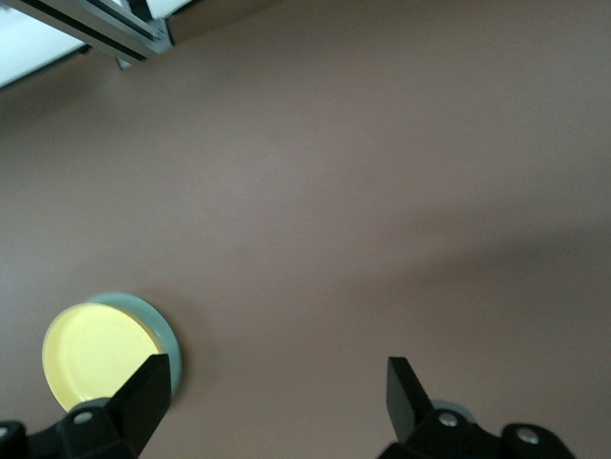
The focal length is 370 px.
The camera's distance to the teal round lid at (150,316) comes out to 50.2 centimetres.
